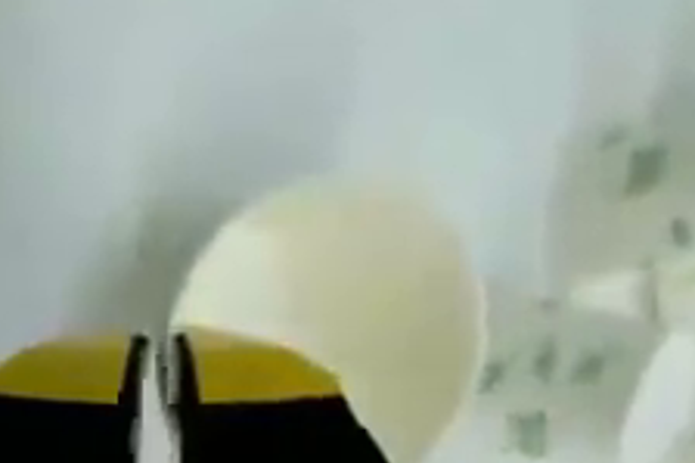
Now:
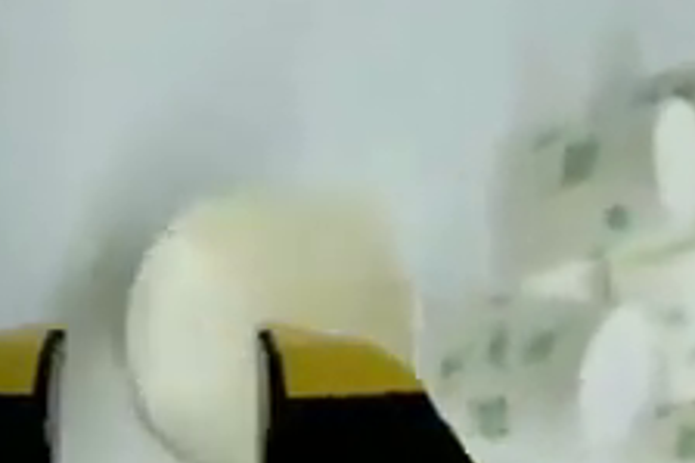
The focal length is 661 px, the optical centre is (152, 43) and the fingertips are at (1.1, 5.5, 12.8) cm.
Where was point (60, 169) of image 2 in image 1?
[109, 126]
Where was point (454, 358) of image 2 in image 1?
[496, 369]
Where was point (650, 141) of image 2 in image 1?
out of view
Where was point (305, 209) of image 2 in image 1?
[361, 198]
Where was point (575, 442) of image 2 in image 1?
out of view
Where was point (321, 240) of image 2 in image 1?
[375, 232]
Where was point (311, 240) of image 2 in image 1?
[365, 232]
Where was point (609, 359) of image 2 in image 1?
[660, 383]
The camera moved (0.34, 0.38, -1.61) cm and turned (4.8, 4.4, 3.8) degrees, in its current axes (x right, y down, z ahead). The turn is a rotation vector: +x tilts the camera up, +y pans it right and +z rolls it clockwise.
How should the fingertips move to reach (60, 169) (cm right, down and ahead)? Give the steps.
Same point in image 1: (109, 126)
Lens distortion: too large to triangulate
Depth by eye ≈ 20.8 cm
Right of the camera = (x − centre x) × depth ÷ focal length = (60 − 152) × 20.8 ÷ 661 = -2.9 cm
Down from the camera = (y − centre y) × depth ÷ focal length = (169 − 43) × 20.8 ÷ 661 = 4.0 cm
From the fingertips = (right, down, depth) − fingertips = (-2.9, 4.0, 20.8) − (1.1, 5.5, 12.8) = (-4.0, -1.5, 8.0) cm
If I closed now, would that point be between the fingertips? no
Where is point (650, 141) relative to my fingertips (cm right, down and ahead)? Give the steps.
Same point in image 1: out of view, so can't triangulate
Depth by eye ≈ 18.4 cm
Right of the camera ≈ 17.7 cm
Down from the camera ≈ 3.5 cm
From the fingertips = (right, down, depth) − fingertips = (17.7, 3.5, 18.4) − (1.1, 5.5, 12.8) = (16.6, -2.0, 5.6) cm
If I closed now, would that point be between the fingertips? no
